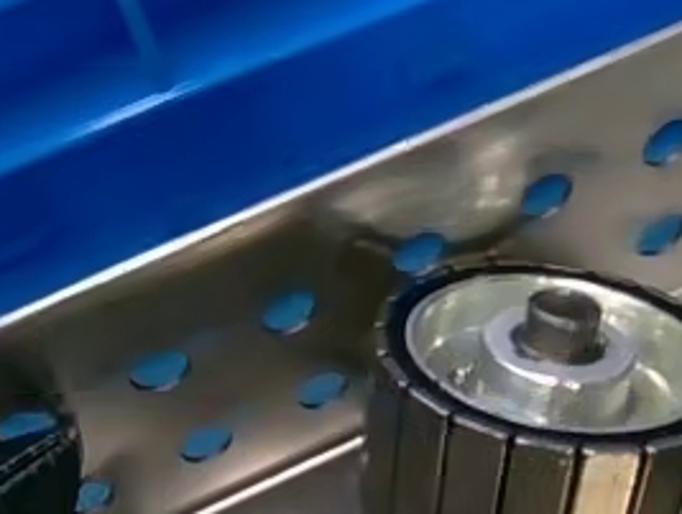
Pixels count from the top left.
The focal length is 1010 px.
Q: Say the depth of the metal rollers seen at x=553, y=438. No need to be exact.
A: 8 cm
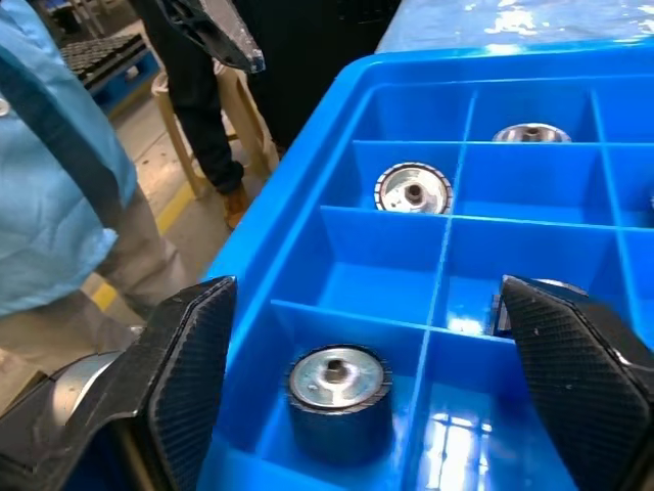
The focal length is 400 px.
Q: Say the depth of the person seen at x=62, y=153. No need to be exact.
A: 53 cm
